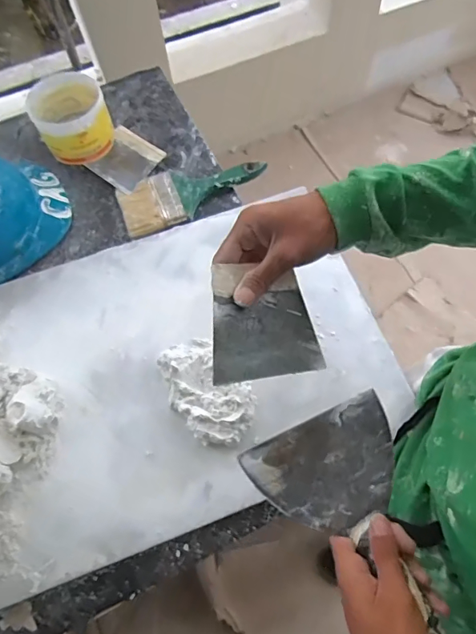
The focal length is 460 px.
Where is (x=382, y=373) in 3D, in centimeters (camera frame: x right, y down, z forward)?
(19.2, 7.5, 60.1)

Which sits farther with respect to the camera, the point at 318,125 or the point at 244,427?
the point at 318,125

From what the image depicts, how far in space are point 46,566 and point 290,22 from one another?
65.18 inches

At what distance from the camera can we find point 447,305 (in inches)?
56.76

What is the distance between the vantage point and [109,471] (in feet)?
1.876

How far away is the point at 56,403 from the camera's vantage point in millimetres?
602

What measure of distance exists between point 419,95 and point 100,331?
5.722 feet

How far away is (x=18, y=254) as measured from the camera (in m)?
0.683

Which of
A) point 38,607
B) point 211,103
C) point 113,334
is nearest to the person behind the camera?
point 38,607

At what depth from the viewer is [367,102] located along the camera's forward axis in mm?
1800

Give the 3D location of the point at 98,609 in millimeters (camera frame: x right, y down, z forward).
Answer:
(-158, 332, 520)

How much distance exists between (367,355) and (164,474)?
0.305 m

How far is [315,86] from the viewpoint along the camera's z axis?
1.679m

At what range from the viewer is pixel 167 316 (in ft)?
2.145

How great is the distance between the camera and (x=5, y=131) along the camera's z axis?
0.816 m

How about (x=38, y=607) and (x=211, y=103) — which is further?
(x=211, y=103)

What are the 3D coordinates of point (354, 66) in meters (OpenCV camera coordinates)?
(0.430, -0.921, 1.691)

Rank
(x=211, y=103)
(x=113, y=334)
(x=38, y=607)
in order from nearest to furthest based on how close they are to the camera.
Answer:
(x=38, y=607) → (x=113, y=334) → (x=211, y=103)

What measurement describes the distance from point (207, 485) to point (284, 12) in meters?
1.567

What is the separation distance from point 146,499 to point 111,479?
0.165 feet

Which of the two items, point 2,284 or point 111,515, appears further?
point 2,284

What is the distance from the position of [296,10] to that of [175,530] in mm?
1633

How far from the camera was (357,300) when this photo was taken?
0.650m
